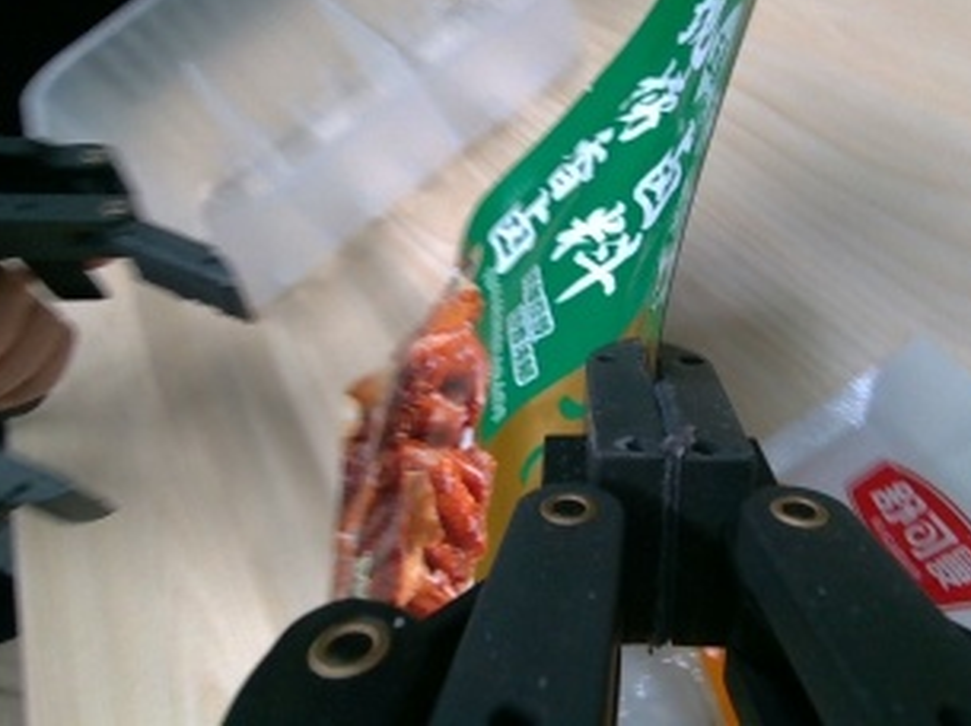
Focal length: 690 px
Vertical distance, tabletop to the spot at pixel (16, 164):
0.12 meters
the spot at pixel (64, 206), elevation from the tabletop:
0.11 meters
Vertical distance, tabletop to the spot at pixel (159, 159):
0.04 meters
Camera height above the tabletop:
0.20 meters
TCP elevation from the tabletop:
0.11 meters
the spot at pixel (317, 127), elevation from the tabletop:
0.00 meters
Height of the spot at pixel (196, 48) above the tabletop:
0.07 meters
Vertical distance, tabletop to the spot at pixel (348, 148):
0.05 meters
